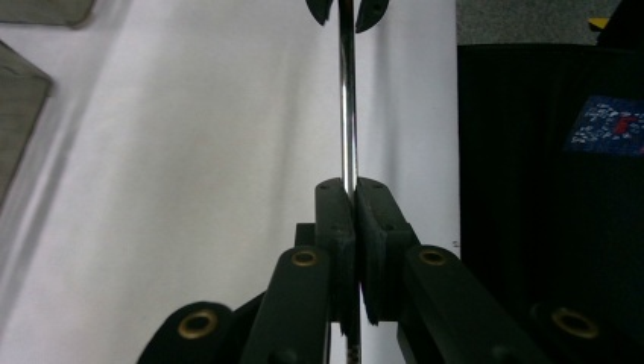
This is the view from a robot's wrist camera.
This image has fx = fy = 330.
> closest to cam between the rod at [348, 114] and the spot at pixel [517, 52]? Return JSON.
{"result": "rod at [348, 114]"}
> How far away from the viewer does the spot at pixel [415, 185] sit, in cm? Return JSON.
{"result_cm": 16}
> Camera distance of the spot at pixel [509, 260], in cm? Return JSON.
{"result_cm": 20}
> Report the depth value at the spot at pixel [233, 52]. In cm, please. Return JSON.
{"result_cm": 20}
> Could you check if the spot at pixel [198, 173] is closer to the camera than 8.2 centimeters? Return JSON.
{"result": false}
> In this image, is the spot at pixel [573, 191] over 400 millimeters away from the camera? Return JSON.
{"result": false}
